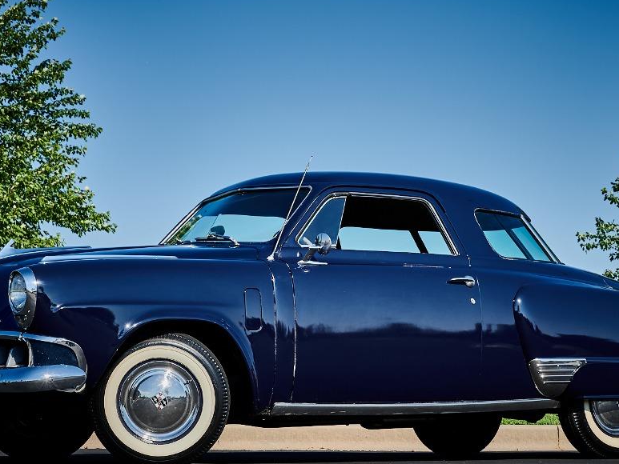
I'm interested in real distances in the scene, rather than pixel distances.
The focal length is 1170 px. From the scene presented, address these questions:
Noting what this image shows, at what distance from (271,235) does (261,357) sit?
908mm

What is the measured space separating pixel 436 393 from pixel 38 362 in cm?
257

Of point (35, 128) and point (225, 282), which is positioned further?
point (35, 128)

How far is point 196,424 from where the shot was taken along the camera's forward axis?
689 cm

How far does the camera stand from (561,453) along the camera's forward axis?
32.2 ft

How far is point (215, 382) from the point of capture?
22.6ft

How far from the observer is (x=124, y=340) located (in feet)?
22.2

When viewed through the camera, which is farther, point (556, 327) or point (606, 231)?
point (606, 231)

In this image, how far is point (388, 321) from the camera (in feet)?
24.6

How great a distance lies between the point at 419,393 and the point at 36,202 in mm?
15788

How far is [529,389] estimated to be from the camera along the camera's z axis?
7914 millimetres

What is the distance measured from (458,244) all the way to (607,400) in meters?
1.63

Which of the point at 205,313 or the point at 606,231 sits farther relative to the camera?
the point at 606,231

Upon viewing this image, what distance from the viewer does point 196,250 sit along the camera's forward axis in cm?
740

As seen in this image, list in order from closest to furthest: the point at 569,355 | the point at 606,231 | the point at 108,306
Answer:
the point at 108,306 → the point at 569,355 → the point at 606,231

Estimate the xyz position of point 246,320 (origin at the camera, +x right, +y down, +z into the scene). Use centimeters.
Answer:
(-38, 53, 704)

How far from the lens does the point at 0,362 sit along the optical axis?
687cm

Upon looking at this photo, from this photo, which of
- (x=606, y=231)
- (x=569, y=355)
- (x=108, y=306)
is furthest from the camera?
(x=606, y=231)

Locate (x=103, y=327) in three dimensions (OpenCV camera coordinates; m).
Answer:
(-1.19, 0.55, 6.72)

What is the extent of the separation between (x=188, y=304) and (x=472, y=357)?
201 cm

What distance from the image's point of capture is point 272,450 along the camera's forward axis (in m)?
10.9

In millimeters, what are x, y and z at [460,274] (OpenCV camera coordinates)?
(1020, 283, 7853)

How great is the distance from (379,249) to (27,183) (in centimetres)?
1513
